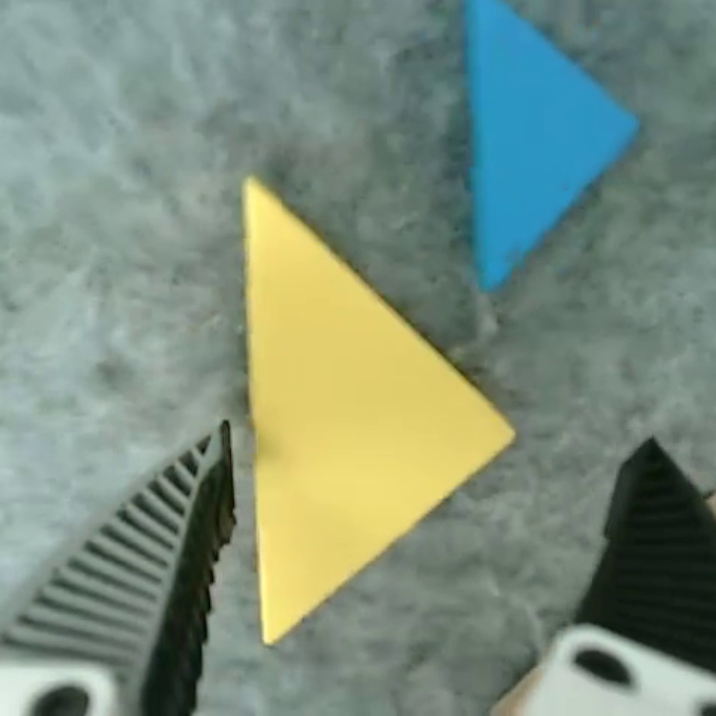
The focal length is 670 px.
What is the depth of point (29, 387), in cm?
12.7
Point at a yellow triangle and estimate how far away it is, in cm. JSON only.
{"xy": [343, 419], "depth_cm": 13.1}
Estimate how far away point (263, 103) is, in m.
0.112
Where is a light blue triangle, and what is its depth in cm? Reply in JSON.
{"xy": [530, 126], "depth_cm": 11.1}
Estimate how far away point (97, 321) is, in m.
0.123
